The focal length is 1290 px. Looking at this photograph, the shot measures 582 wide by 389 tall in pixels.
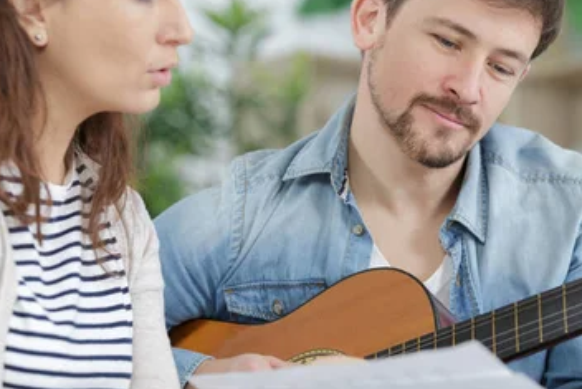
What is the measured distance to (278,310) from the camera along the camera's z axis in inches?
75.4

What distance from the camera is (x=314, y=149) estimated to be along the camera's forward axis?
202cm

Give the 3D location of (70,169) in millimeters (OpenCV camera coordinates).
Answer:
(-253, -28, 1472)

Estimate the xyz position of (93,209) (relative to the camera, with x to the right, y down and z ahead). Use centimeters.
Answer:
(-22, 2, 146)

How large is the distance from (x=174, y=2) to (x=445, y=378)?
1.77 ft

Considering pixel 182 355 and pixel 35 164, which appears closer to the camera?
pixel 35 164

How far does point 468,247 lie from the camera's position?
73.2 inches

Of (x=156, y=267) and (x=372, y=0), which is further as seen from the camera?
(x=372, y=0)

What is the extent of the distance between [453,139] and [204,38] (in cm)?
215

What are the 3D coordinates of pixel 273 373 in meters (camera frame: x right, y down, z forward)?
(-0.01, 0.15, 1.10)

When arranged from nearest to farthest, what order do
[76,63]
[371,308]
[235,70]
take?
[76,63]
[371,308]
[235,70]

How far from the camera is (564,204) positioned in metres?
1.87

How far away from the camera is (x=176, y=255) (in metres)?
1.96

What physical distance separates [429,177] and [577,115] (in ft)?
8.98

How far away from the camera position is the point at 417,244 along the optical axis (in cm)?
193

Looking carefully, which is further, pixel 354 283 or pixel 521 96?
pixel 521 96

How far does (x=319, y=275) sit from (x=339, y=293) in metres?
0.11

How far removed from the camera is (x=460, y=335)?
160 cm

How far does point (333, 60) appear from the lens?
4.30 metres

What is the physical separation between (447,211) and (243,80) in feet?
6.92

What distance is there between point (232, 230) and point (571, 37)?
2.90 meters

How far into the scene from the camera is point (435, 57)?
1.87 meters

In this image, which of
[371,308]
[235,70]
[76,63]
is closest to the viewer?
[76,63]
